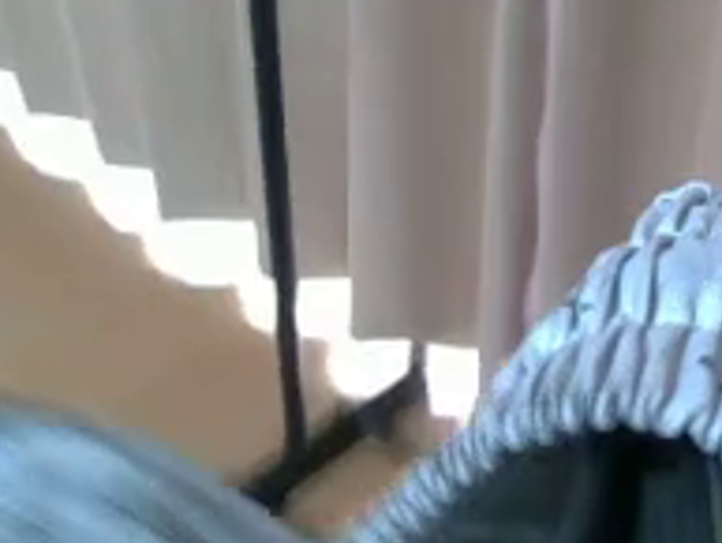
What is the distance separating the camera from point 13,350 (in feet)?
4.962

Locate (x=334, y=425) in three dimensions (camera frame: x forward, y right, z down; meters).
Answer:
(1.352, -0.024, 0.167)

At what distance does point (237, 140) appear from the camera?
1.393 meters

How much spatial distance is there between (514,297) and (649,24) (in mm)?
348

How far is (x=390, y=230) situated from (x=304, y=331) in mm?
253

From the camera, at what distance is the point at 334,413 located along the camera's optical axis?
4.490ft

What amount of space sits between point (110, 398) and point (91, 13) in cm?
41.1

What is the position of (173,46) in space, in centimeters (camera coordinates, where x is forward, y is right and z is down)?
(134.6, -17.9, -22.4)

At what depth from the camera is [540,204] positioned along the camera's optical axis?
1.105 metres

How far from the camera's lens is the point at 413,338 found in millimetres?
1314

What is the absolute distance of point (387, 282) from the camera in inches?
50.81

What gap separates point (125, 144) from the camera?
1.539m

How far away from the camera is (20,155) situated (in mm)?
1809

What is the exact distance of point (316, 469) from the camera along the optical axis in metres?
1.317

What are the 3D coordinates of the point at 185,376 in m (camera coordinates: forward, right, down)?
(1.445, -0.188, 0.121)
